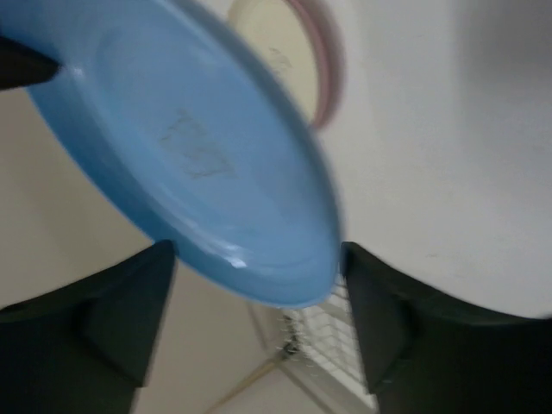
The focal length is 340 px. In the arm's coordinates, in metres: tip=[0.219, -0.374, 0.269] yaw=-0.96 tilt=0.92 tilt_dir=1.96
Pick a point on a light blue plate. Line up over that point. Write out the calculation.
Light blue plate: pixel (161, 105)
Spot straight below the gripper: (297, 226)
Offset right in the picture ~ -0.082 m
Offset up in the picture ~ 0.038 m
Picture right, in the arm's axes = (cos(yaw), sin(yaw)) = (cos(-0.96), sin(-0.96)) = (0.574, -0.819)
Picture up, in the arm's axes = (-sin(yaw), cos(yaw)) = (0.819, 0.574)
Move = offset right * picture right + offset up * picture up = -0.082 * (0.574, -0.819) + 0.038 * (0.819, 0.574) = (-0.016, 0.089) m
New position = tip + move = (0.219, -0.374) + (-0.016, 0.089) = (0.203, -0.285) m
Distance to move = sqrt((-0.016)**2 + 0.089**2) = 0.090 m
Lined up before moving (within 0.02 m)? 0.090 >= 0.02, so no
